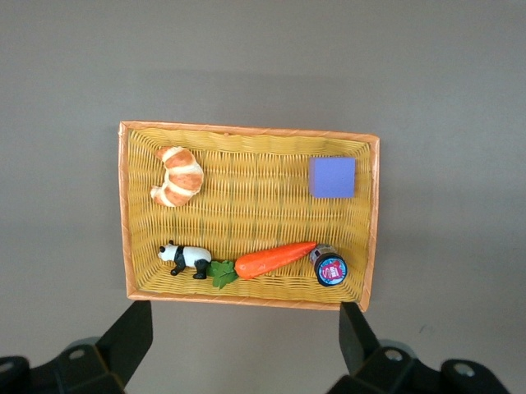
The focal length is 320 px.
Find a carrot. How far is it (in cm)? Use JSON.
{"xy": [258, 263], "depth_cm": 53.3}
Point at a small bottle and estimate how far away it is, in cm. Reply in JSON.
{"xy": [329, 264], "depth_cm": 47.9}
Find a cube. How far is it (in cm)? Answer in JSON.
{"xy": [331, 174], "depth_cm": 48.1}
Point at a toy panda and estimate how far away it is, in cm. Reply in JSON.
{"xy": [185, 256], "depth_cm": 53.4}
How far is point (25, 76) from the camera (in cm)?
52.6
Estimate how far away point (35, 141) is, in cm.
54.2
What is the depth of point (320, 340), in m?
0.596
